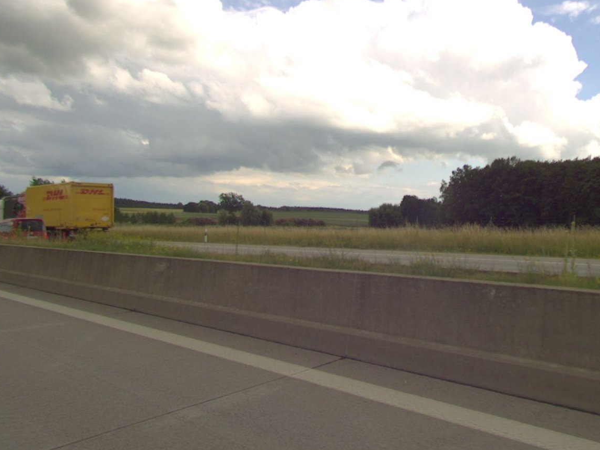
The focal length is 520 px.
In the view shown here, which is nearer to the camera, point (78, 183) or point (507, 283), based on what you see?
point (507, 283)

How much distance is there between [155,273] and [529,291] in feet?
20.4

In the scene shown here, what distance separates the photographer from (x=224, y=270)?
24.3 feet

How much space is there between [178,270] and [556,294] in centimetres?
582

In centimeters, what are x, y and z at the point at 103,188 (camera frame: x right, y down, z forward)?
(-1121, -206, 3173)

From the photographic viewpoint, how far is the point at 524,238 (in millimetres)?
27043

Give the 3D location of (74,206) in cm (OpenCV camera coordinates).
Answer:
(-1294, -106, 3214)

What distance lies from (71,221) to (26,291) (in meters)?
21.4

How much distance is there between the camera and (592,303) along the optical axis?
388 cm

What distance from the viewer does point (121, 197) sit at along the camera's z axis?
3252cm

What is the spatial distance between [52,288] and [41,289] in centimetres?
66

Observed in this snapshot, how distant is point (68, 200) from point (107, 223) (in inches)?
120

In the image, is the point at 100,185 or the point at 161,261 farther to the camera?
the point at 100,185

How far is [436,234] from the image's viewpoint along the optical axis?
30.4 m

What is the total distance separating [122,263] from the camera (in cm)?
969

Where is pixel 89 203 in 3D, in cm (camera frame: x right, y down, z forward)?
(-1180, -121, 3116)

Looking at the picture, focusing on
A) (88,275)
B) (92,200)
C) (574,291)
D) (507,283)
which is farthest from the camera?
(92,200)

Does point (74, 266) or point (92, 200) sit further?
point (92, 200)

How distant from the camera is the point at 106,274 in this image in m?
10.1

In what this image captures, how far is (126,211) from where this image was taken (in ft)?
107

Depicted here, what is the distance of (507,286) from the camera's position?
441 cm

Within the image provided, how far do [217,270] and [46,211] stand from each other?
104 ft

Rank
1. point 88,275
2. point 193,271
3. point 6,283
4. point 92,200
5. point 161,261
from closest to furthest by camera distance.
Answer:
point 193,271, point 161,261, point 88,275, point 6,283, point 92,200
